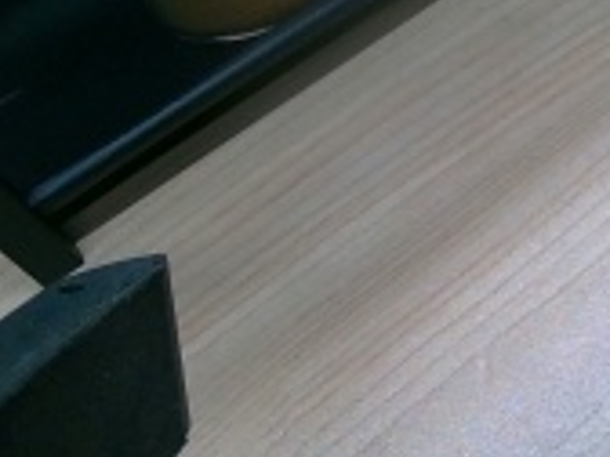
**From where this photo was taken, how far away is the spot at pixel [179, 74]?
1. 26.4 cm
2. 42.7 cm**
1.

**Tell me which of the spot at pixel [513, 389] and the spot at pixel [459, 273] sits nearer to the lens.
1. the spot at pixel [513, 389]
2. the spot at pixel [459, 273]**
1.

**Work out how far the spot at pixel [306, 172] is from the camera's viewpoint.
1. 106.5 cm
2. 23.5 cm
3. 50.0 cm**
2.

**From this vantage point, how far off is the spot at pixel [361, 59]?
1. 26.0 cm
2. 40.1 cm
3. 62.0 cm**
1.

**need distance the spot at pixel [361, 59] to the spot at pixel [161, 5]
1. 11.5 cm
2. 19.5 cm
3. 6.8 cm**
3.

